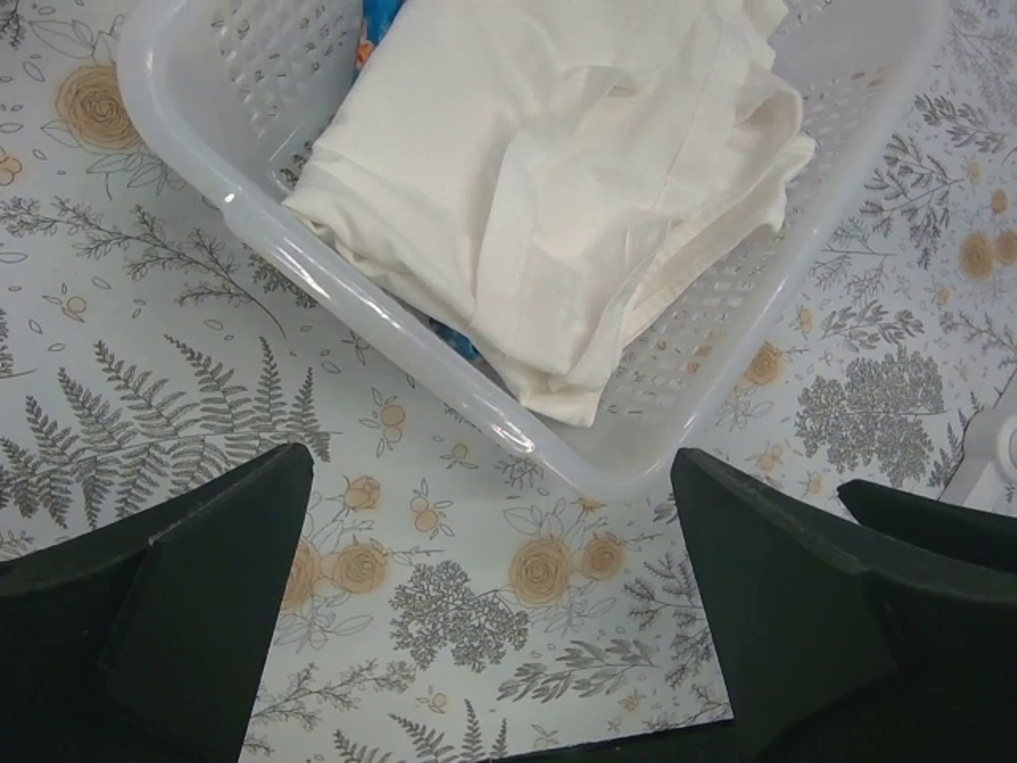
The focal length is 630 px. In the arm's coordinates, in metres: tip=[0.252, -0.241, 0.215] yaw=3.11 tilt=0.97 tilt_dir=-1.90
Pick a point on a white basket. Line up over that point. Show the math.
White basket: pixel (231, 83)
Spot straight below the gripper: (347, 432)
Error right in the image ≈ -0.061 m
Error up in the image ≈ 0.143 m
Image right, in the arm's axes = (cos(yaw), sin(yaw)) = (cos(3.11), sin(3.11)) = (-1.000, 0.032)
Image up, in the arm's axes = (-sin(yaw), cos(yaw)) = (-0.032, -1.000)
Move = error right × image right + error up × image up = -0.061 × (-1.000, 0.032) + 0.143 × (-0.032, -1.000) = (0.056, -0.145) m
New position = tip + move = (0.252, -0.241) + (0.056, -0.145) = (0.308, -0.386) m
Distance to move = √(0.056² + (-0.145)²) = 0.155 m
Already lined up (within 0.02 m)? 0.155 ≥ 0.02, so no
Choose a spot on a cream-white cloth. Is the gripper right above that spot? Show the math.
Cream-white cloth: pixel (534, 167)
Spot straight below the gripper: (347, 432)
Error right in the image ≈ 0.078 m
Error up in the image ≈ 0.132 m
Image right, in the arm's axes = (cos(yaw), sin(yaw)) = (cos(3.11), sin(3.11)) = (-1.000, 0.032)
Image up, in the arm's axes = (-sin(yaw), cos(yaw)) = (-0.032, -1.000)
Move = error right × image right + error up × image up = 0.078 × (-1.000, 0.032) + 0.132 × (-0.032, -1.000) = (-0.082, -0.130) m
New position = tip + move = (0.252, -0.241) + (-0.082, -0.130) = (0.170, -0.371) m
Distance to move = √((-0.082)² + (-0.130)²) = 0.154 m
Lined up (within 0.02 m)? 0.154 ≥ 0.02, so no
